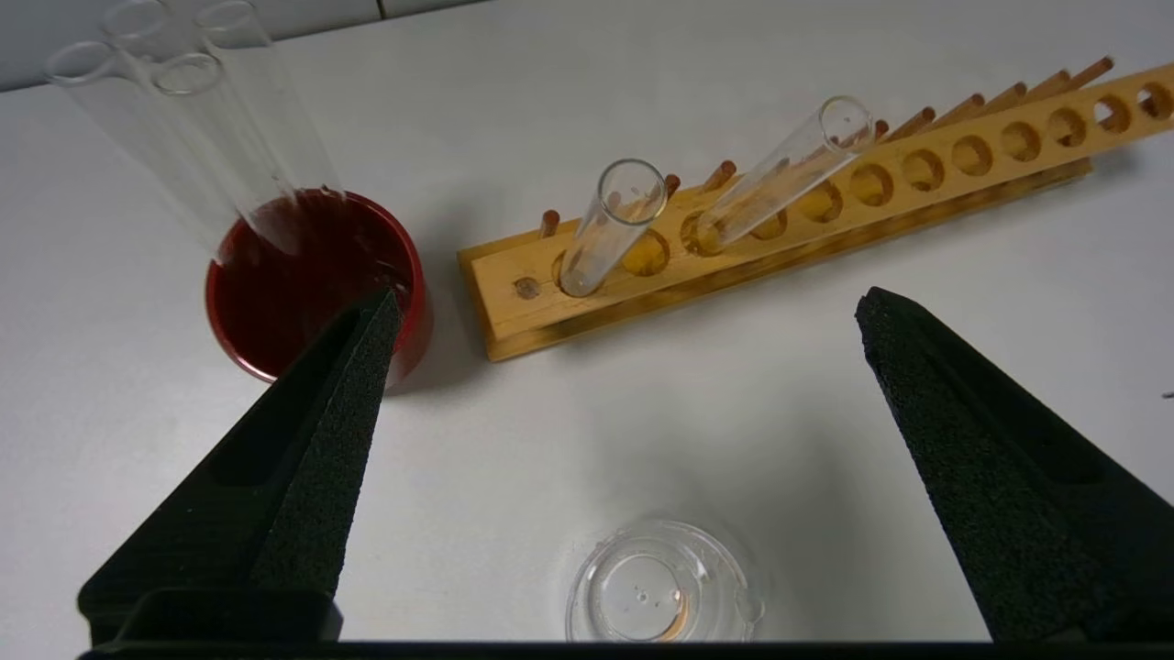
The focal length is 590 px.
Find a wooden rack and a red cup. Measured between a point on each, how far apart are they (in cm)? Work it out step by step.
Wooden rack: pixel (959, 161), depth ≈ 30.3 cm
Red cup: pixel (279, 294), depth ≈ 25.9 cm
Gap across the image ≈ 33.6 cm
Depth gap = 30.3 - 25.9 = 4.4 cm
Total distance = sqrt(gap across the image^2 + depth gap^2) = sqrt(33.6^2 + 4.4^2) = 33.9 cm
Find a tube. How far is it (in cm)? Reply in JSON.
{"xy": [829, 138], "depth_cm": 17.7}
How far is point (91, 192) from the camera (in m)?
0.323
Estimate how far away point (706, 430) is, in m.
0.336
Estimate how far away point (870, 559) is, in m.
0.331
